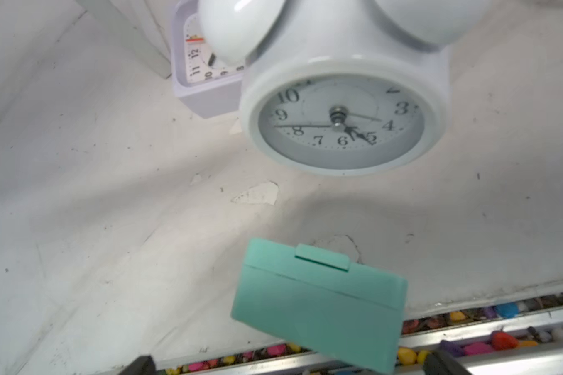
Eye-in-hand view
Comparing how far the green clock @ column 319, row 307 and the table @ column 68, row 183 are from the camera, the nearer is the green clock.
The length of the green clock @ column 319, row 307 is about 6.5 centimeters.
